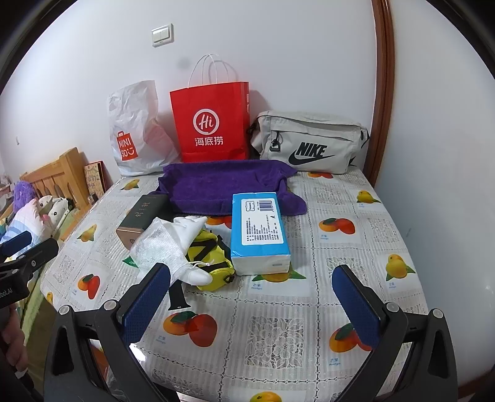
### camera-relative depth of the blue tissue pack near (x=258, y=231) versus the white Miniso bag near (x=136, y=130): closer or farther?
closer

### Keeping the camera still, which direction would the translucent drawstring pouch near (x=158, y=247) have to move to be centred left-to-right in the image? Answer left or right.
right

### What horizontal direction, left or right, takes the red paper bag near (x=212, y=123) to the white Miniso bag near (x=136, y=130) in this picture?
left

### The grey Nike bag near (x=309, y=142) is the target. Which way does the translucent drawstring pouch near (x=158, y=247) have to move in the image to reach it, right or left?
right

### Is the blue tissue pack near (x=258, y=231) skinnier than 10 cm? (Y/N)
Y

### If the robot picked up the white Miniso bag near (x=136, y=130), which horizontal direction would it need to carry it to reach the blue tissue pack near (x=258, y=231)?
right

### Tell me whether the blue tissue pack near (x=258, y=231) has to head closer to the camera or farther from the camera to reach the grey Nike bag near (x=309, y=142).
farther

